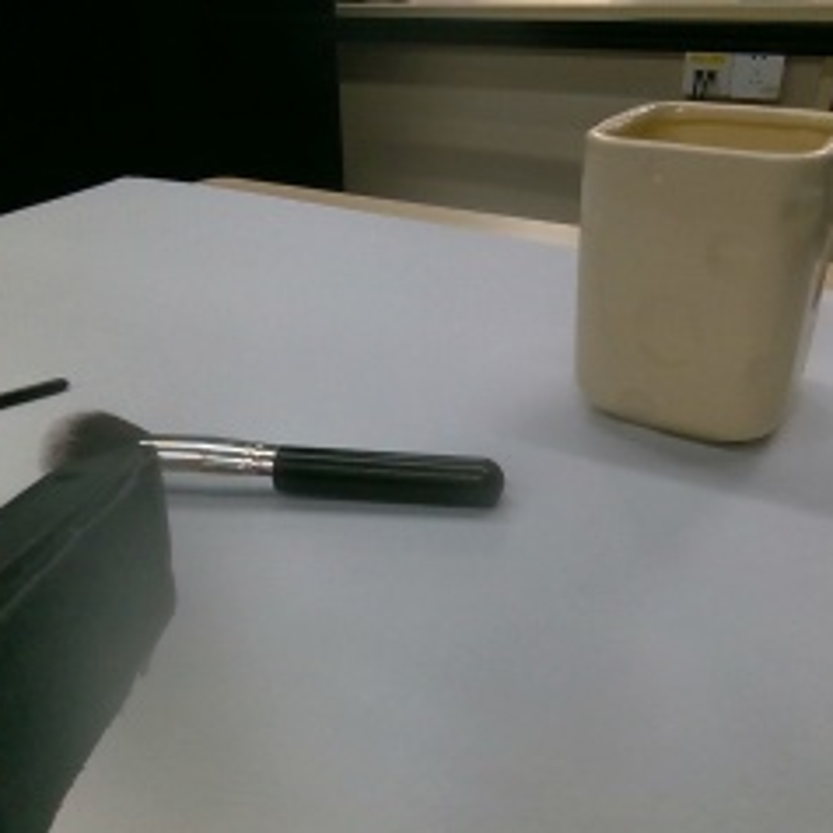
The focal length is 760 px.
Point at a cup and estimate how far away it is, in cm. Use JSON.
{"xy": [708, 176], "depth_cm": 23.7}
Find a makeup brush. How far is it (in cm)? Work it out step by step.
Position in the image: (327, 474)
Edges: (49, 437), (501, 488)
Span in pixels = √((501 - 49)² + (488 - 437)²) = 455 px
Real span ≈ 16.0 cm
Distance = focal length · real span / span in pixels = 760 · 16.0 / 455 = 26.7 cm
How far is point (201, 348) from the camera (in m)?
0.378
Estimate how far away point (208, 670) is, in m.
0.207
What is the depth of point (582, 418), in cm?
30.8
